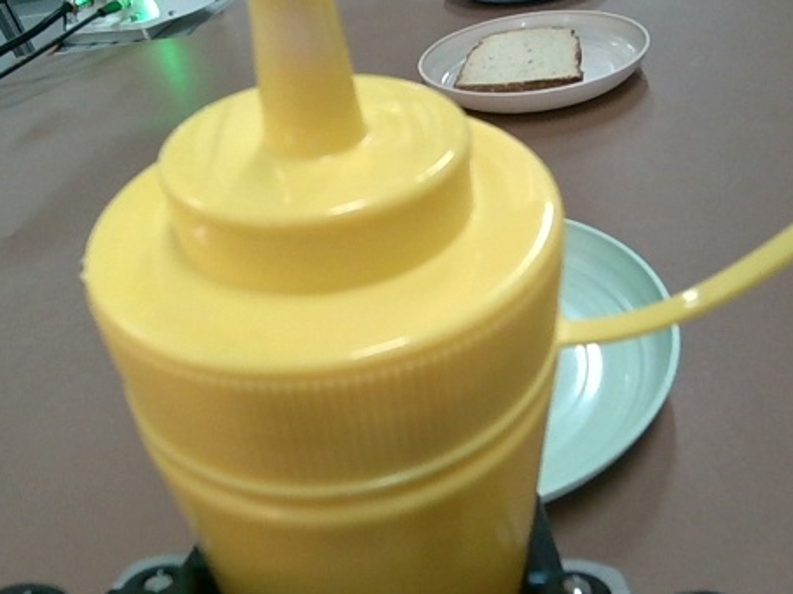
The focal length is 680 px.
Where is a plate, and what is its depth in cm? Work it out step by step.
Position in the image: (615, 41)
Edges: (421, 77), (646, 47)
Span in pixels = sqrt((646 - 421)**2 + (77 - 47)**2) = 227 px
Physical span ~ 19.3 cm
Depth = focal length * physical span / span in pixels = 680 * 19.3 / 227 = 57.8 cm
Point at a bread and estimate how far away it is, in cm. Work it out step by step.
Position in the image: (523, 58)
Edges: (463, 65), (580, 54)
Span in pixels = sqrt((580 - 463)**2 + (65 - 54)**2) = 118 px
Physical span ~ 10.2 cm
Depth = focal length * physical span / span in pixels = 680 * 10.2 / 118 = 58.8 cm
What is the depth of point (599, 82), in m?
0.519
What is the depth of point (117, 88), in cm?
76.6
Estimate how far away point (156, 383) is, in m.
0.071
